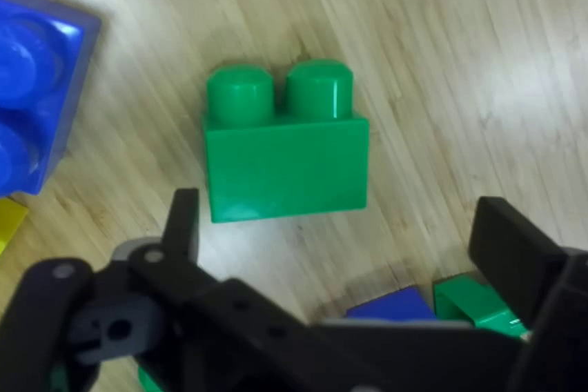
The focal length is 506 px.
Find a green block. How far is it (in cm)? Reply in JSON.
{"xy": [287, 167], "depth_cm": 19.1}
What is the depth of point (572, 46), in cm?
22.4
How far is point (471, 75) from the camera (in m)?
0.223
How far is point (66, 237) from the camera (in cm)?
22.4
